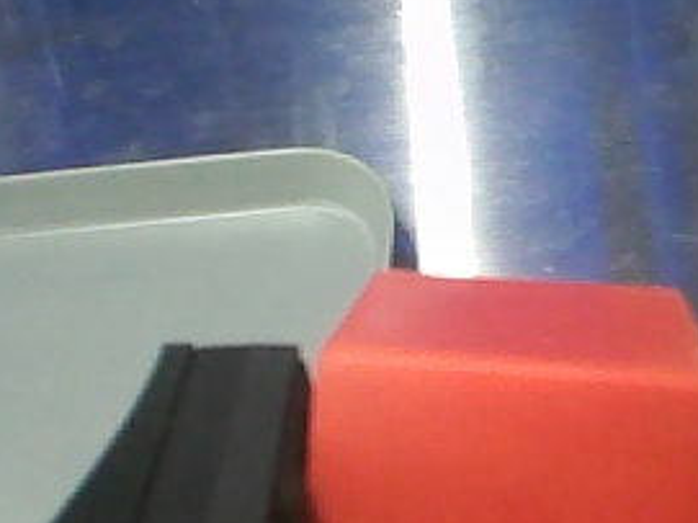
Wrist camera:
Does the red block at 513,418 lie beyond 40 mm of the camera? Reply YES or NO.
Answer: YES
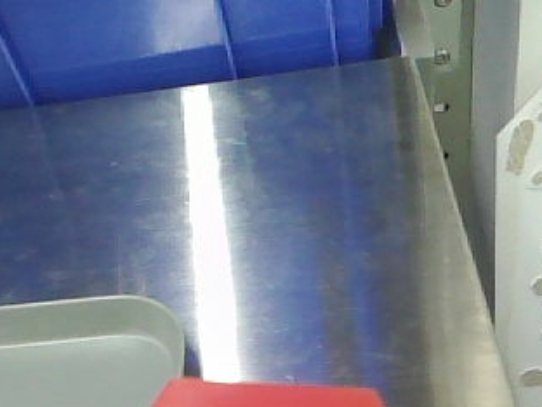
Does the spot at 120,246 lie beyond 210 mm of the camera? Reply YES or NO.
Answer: YES
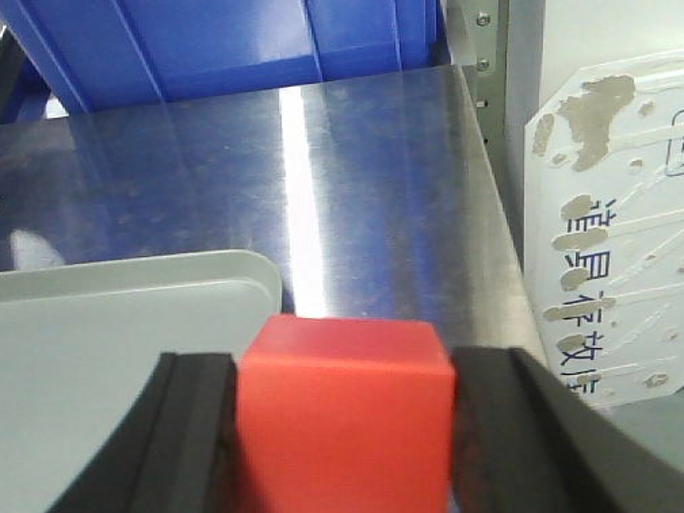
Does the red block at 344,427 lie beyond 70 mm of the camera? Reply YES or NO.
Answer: YES
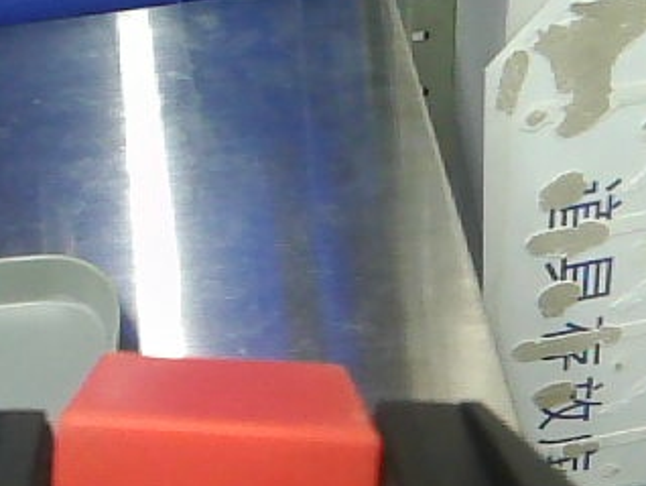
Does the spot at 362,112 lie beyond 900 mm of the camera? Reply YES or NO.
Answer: NO
